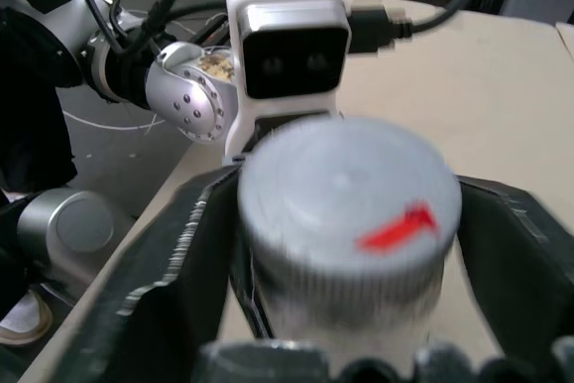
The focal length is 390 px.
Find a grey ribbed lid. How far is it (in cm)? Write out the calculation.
Pixel: (338, 191)
Endpoints: (240, 207), (460, 207)
Apparent size = 460 - 240 = 220 px
True size ≈ 4.6 cm
Depth = focal length · true size / apparent size = 390 · 4.6 / 220 = 8.2 cm
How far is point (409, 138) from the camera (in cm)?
9.6
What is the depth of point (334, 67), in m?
0.16
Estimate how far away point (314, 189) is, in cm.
8.2
